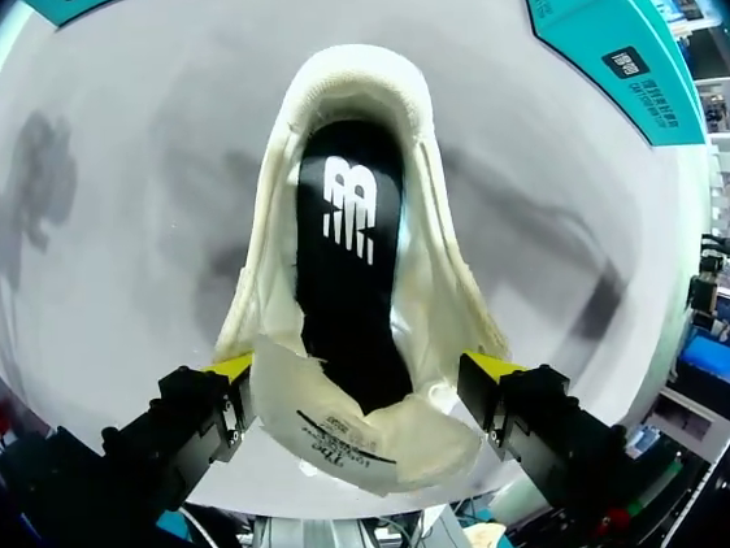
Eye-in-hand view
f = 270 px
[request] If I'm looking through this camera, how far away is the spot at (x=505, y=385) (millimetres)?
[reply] Looks like 73 mm.
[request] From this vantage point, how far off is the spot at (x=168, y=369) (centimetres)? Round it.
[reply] Estimated at 18 cm.
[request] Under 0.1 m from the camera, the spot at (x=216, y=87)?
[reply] Nope.
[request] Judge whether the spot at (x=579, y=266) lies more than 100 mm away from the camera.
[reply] Yep.
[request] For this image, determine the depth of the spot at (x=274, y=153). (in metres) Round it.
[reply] I'd say 0.10 m.
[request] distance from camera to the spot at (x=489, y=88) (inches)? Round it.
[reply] About 7 in from the camera.
